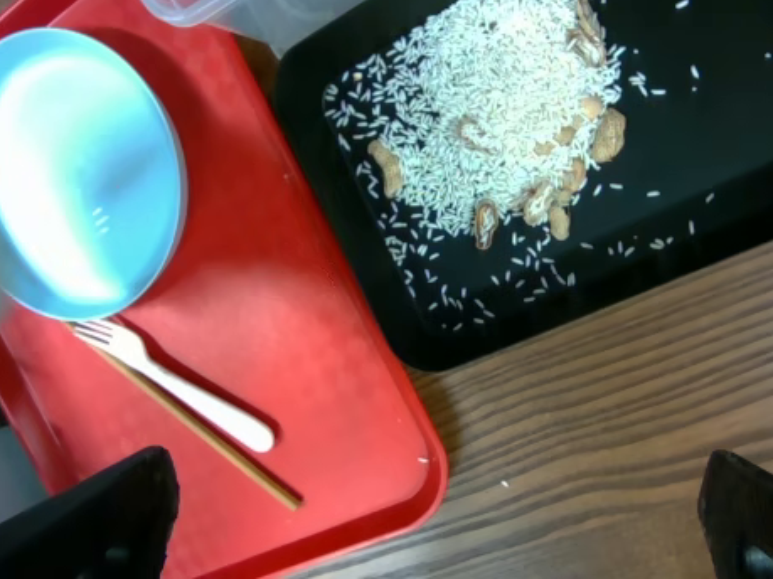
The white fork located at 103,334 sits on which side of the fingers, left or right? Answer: My answer: left.
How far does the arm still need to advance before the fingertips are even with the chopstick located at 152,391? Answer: Something like 23.5 centimeters.
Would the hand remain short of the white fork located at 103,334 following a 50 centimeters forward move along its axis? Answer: no
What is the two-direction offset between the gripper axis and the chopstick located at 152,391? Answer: The sideways and vertical offset from the gripper's axis to the chopstick located at 152,391 is 19.9 centimeters left and 15.8 centimeters down.
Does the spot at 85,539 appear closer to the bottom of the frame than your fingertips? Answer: Yes.
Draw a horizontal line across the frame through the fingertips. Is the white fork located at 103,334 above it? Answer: Yes.
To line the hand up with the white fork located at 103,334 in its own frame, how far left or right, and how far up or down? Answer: The gripper should go 23.4 centimeters left and 12.3 centimeters down.
